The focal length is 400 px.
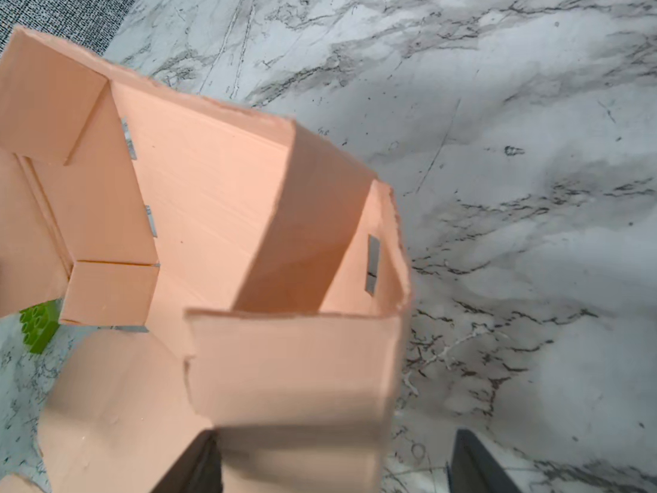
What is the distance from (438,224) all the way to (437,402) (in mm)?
74

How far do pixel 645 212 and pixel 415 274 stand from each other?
0.090m

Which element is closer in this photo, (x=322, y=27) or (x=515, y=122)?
(x=515, y=122)

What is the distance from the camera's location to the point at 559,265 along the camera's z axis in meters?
0.154

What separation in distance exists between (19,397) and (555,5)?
47.7cm

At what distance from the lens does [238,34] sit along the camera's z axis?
385 mm

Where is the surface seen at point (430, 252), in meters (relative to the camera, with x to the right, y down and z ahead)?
(0.048, 0.002, 0.187)

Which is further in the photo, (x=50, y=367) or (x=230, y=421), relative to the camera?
(x=50, y=367)

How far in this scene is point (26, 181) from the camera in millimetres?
178

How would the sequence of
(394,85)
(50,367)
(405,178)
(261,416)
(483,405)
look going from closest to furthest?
(261,416)
(483,405)
(405,178)
(394,85)
(50,367)

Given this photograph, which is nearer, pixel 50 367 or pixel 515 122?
pixel 515 122

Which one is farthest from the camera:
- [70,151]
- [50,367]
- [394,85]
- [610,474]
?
[50,367]

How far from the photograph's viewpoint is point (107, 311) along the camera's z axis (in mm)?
225

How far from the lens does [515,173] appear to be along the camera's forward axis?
0.177 metres

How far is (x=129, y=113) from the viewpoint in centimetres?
17.0

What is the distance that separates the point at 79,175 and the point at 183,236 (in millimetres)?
52

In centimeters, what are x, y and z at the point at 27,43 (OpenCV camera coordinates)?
(-11.2, -7.1, 14.9)

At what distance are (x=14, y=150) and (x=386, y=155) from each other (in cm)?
17.1

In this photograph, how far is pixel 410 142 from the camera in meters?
0.217

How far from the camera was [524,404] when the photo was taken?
0.477 ft

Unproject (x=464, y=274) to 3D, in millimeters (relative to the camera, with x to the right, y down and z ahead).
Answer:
(59, 11, 174)

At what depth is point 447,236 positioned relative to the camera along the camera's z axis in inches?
7.29
